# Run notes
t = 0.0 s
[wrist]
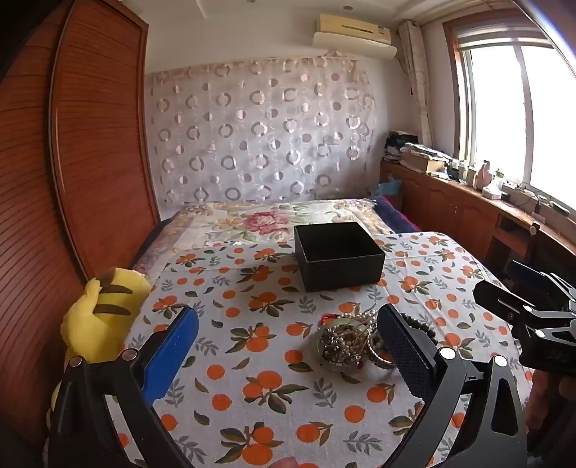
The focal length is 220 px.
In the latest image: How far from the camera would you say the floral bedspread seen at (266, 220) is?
1.28 m
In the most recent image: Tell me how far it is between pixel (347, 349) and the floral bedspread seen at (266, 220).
1.10 m
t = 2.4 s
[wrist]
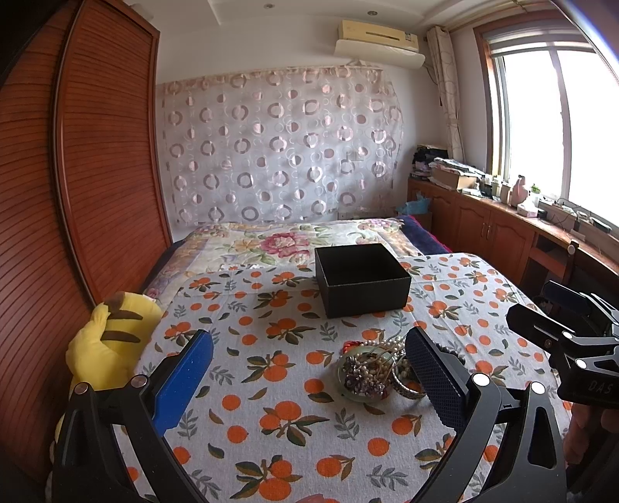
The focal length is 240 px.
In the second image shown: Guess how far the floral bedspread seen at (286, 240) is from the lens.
1.30 m
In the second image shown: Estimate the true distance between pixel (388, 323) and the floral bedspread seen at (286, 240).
1.03 m
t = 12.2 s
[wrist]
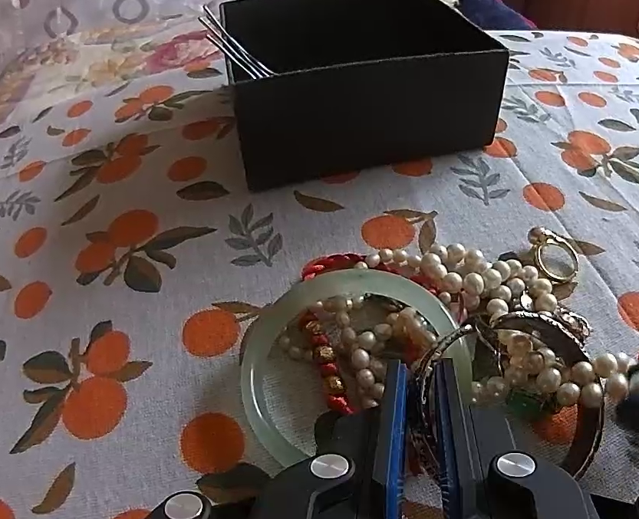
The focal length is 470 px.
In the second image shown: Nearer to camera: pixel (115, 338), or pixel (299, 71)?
pixel (115, 338)
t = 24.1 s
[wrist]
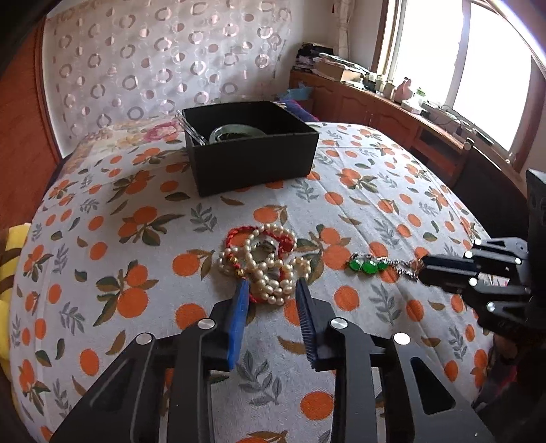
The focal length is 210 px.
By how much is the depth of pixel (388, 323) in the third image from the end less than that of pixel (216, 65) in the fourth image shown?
1.11 m
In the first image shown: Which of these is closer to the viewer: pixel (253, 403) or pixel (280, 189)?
pixel (253, 403)
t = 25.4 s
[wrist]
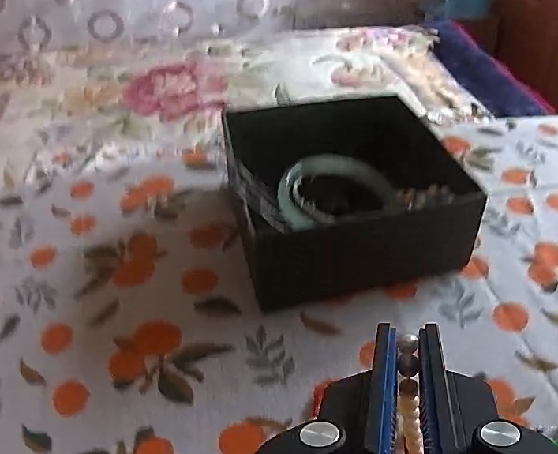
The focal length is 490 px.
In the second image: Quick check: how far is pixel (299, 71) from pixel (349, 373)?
2.30 m
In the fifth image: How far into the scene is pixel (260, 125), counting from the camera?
0.32 m
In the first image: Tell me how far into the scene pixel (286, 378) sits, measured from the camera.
0.21 m
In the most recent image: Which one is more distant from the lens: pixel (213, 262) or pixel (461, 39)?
pixel (461, 39)
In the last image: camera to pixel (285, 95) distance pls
1.06 m
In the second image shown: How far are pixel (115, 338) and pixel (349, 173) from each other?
2.16 m
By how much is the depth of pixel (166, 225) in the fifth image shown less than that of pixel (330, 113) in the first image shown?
1.55 m
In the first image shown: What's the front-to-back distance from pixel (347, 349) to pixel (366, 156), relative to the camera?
1.88 m
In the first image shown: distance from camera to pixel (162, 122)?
1.68 m
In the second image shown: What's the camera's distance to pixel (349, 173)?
2.10 m
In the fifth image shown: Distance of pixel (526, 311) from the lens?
0.25 m
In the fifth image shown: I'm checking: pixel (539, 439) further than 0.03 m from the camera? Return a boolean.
true
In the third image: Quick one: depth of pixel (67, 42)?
1.12 m
